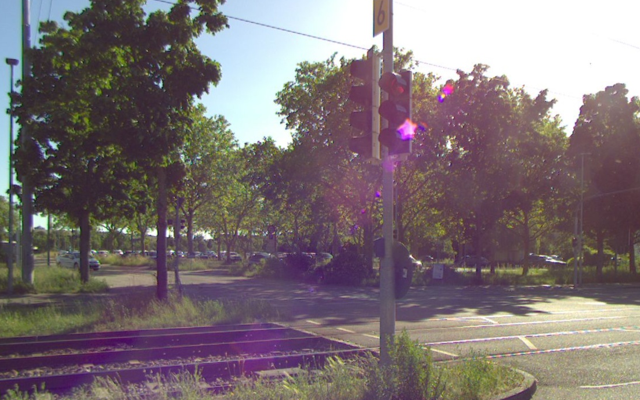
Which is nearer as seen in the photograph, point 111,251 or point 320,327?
point 320,327

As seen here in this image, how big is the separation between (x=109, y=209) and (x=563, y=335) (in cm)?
2393

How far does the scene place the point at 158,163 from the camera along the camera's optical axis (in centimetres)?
1358

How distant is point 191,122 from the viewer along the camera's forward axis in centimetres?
1426

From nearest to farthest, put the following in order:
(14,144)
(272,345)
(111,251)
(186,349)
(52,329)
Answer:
1. (186,349)
2. (272,345)
3. (52,329)
4. (14,144)
5. (111,251)

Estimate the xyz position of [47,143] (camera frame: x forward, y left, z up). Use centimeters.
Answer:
(2659, 1240, 241)

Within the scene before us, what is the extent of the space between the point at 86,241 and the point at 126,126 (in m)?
14.6

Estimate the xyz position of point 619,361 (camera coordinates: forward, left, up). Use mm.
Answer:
(8003, -4341, -2234)

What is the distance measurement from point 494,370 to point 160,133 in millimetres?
8874

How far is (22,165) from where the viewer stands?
23445mm

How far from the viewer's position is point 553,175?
1669 inches

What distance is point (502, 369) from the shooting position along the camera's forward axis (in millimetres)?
6674

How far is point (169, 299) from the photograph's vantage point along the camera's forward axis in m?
13.4

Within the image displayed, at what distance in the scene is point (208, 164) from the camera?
54288 millimetres

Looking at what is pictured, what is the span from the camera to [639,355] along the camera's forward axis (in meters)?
8.58

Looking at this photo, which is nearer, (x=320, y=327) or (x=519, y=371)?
(x=519, y=371)

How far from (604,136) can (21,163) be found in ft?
121

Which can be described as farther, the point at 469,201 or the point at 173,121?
the point at 469,201

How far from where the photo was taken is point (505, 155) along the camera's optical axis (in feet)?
122

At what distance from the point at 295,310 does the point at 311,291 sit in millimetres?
9133

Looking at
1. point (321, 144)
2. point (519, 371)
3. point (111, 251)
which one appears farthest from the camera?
point (111, 251)

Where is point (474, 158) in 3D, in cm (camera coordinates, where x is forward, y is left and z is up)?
(3650, -985, 251)

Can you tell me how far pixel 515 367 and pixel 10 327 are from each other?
29.8ft
